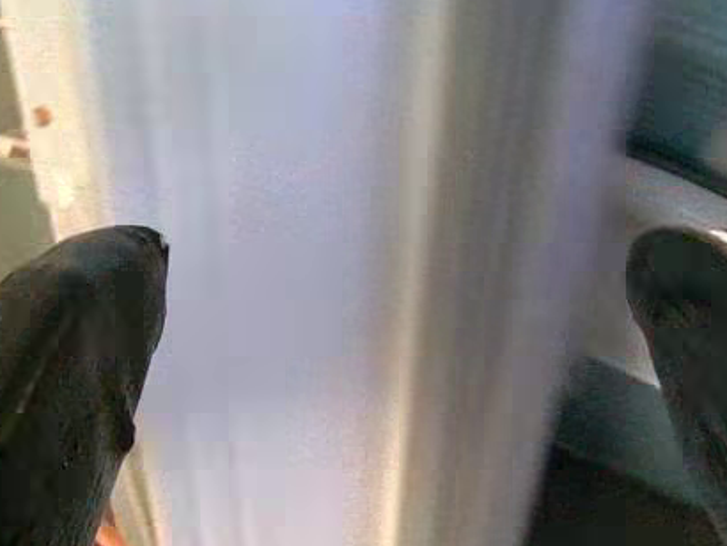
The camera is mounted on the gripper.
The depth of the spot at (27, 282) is 7.6 centimetres.
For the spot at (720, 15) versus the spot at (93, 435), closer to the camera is the spot at (93, 435).
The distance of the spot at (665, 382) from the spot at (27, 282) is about 7.8 centimetres.
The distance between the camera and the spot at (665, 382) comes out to 9.5 centimetres.
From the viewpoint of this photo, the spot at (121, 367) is 8.3 centimetres away.
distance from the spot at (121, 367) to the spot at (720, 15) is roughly 27.7 centimetres
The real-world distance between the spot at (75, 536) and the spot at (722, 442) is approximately 7.0 centimetres.
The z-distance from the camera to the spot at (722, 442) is 8.2 centimetres.
